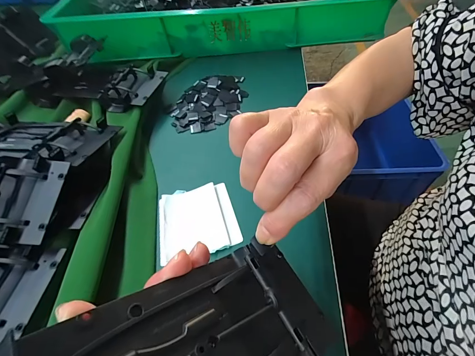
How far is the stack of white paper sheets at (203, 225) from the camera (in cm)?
26.8
